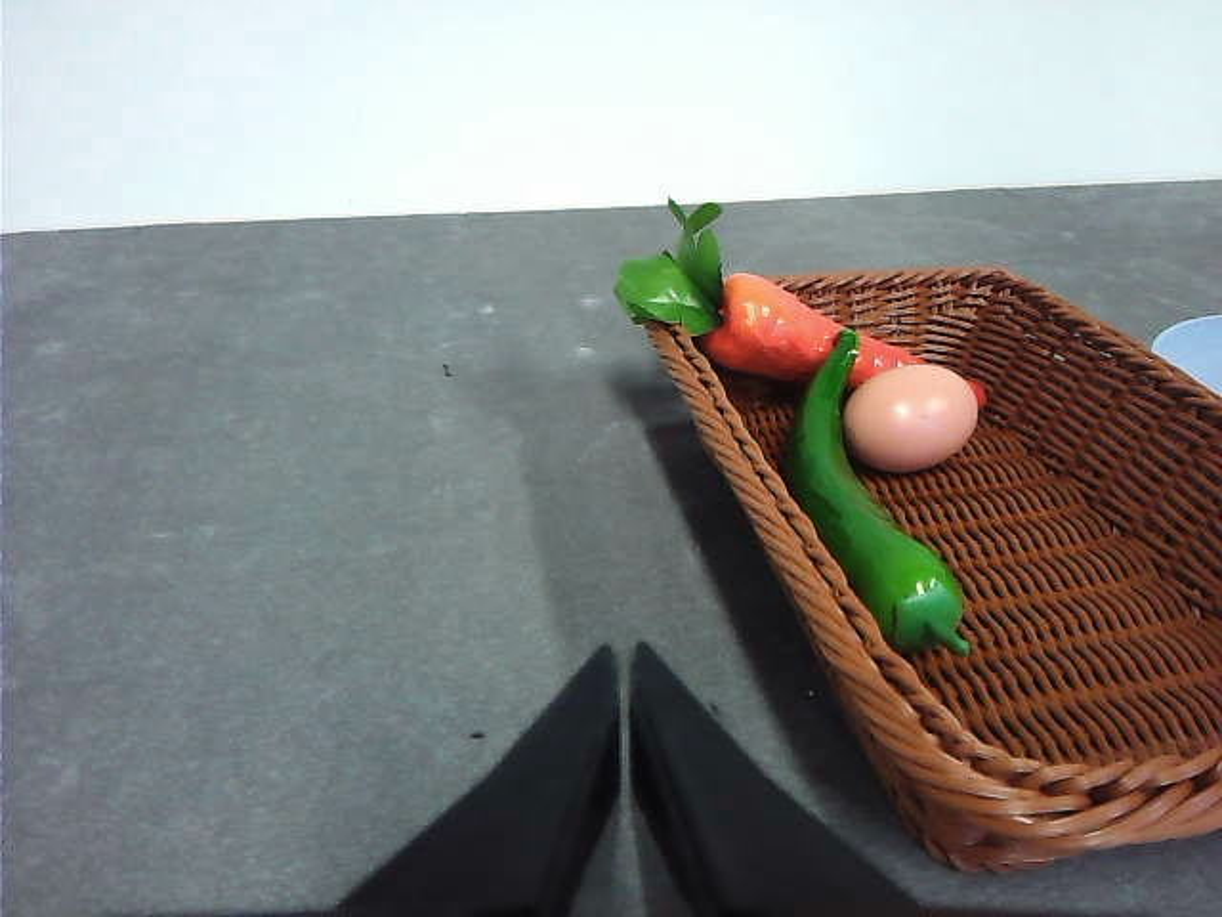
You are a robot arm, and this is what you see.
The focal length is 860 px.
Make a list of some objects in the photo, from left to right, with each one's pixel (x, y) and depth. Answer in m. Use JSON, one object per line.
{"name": "orange carrot", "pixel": [764, 329], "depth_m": 0.369}
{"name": "pink egg", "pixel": [907, 417], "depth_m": 0.346}
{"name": "green chili pepper", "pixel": [913, 597], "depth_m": 0.255}
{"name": "brown wicker basket", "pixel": [1079, 524], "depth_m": 0.343}

